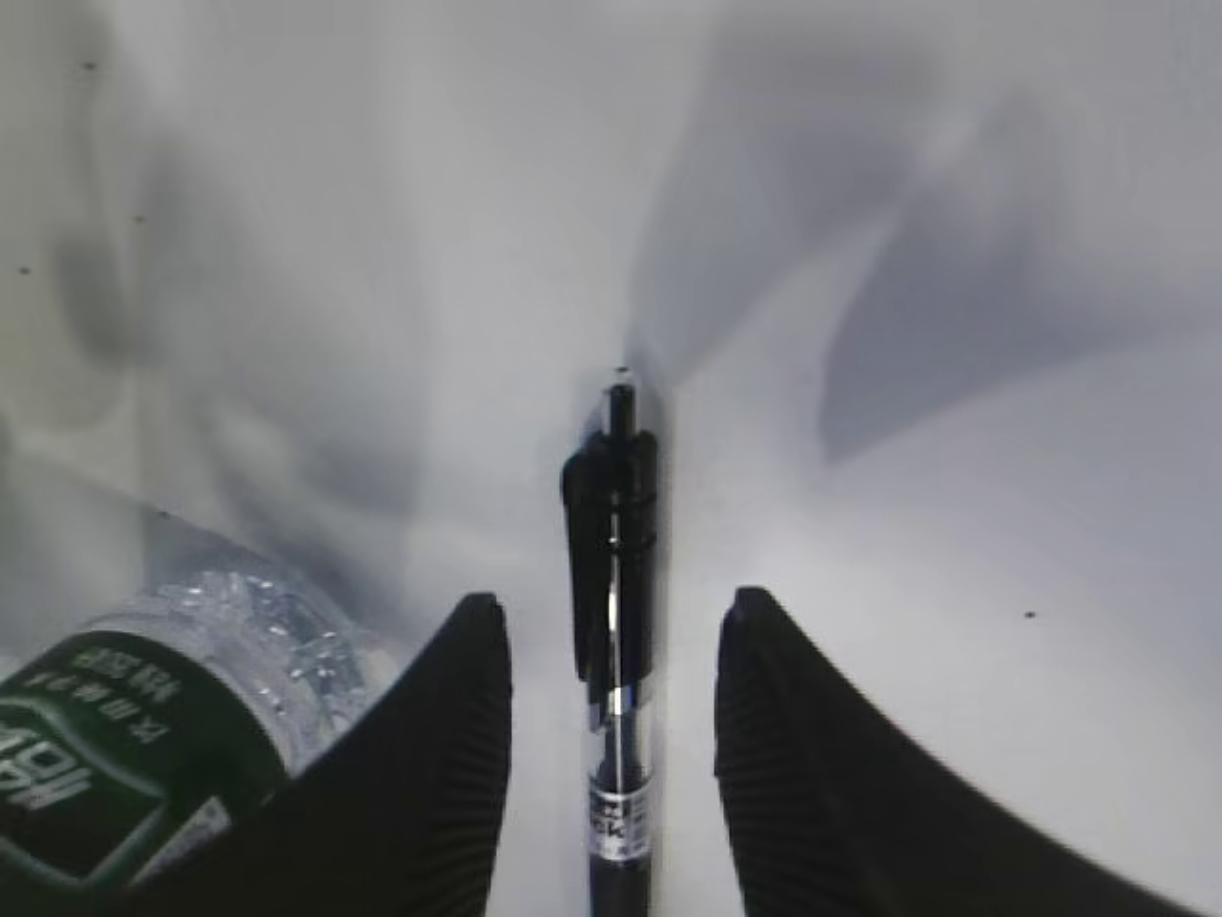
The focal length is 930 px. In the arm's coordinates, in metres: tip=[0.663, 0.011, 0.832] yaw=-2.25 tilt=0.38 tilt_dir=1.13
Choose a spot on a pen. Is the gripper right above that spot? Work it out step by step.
Pen: at (613, 507)
Spot straight below the gripper: (682, 477)
Gap right in the picture ~ -0.009 m
Gap up in the picture ~ -0.002 m
Picture right, in the arm's axes = (cos(yaw), sin(yaw)) = (cos(-2.25), sin(-2.25)) = (-0.628, -0.778)
Picture up, in the arm's axes = (-sin(yaw), cos(yaw)) = (0.778, -0.628)
Move = gap right * picture right + gap up * picture up = -0.009 * (-0.628, -0.778) + (-0.002) * (0.778, -0.628) = (0.004, 0.008) m
Goal = tip + move = (0.663, 0.011) + (0.004, 0.008) = (0.667, 0.019) m
Length of the move = sqrt(0.004**2 + 0.008**2) = 0.009 m
Lined up (within 0.02 m)? 0.009 < 0.02, so yes
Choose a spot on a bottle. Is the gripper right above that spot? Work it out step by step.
Bottle: at (134, 746)
Spot straight below the gripper: (682, 477)
Gap right in the picture ~ -0.073 m
Gap up in the picture ~ -0.035 m
Picture right, in the arm's axes = (cos(yaw), sin(yaw)) = (cos(-2.25), sin(-2.25)) = (-0.628, -0.778)
Picture up, in the arm's axes = (-sin(yaw), cos(yaw)) = (0.778, -0.628)
Move = gap right * picture right + gap up * picture up = -0.073 * (-0.628, -0.778) + (-0.035) * (0.778, -0.628) = (0.019, 0.079) m
Goal = tip + move = (0.663, 0.011) + (0.019, 0.079) = (0.682, 0.090) m
Length of the move = sqrt(0.019**2 + 0.079**2) = 0.081 m
Lined up (within 0.02 m)? 0.081 >= 0.02, so no
